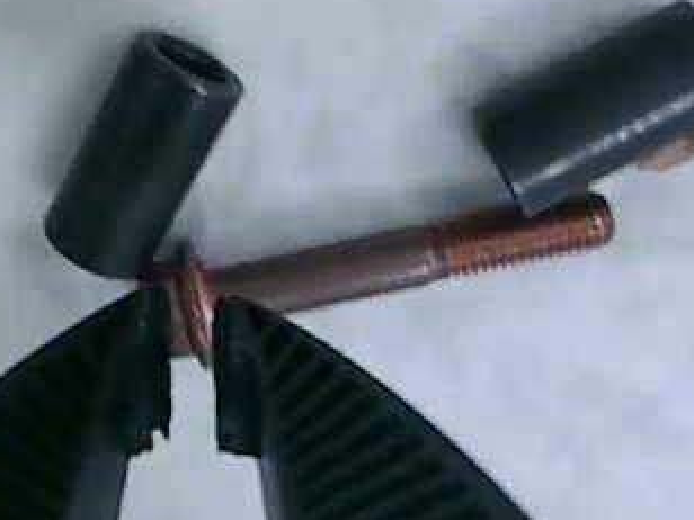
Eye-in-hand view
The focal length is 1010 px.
3D distance between the spot at column 181, row 289 and the copper bolt located at column 393, row 266: 34mm
depth to the copper bolt located at column 393, row 266: 162mm
the spot at column 181, row 289 distance from viewpoint: 163mm
est. distance the spot at column 75, row 395 to the spot at column 690, row 311: 108mm
the spot at column 690, row 311 z-depth: 176mm
the spot at column 75, row 395 range from camera: 112mm
Euclidean the spot at column 577, row 208–the spot at column 341, row 289: 39mm
